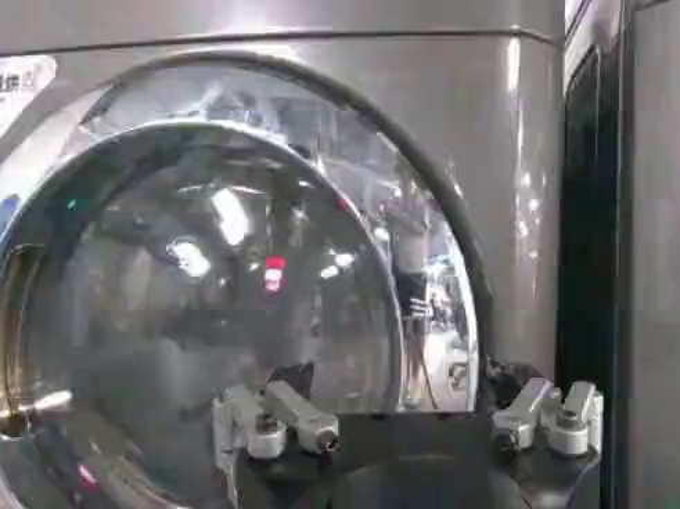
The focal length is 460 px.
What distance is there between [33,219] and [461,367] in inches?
18.88

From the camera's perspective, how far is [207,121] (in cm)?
49.7

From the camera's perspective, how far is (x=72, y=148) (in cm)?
51.0

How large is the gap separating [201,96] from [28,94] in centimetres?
20.3

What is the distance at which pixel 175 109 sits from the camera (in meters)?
0.503

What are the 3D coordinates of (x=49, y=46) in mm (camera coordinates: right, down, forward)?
(-322, -231, 542)

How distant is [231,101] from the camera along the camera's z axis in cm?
50.2

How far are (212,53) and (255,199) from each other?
162 millimetres

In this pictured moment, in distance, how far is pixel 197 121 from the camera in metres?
0.499

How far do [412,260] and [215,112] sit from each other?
0.848 feet

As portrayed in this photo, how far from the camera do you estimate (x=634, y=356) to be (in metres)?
0.436

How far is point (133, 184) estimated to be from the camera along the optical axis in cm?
54.4

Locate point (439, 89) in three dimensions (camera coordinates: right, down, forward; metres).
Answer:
(0.104, -0.172, 0.472)

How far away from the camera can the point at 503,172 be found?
463 millimetres
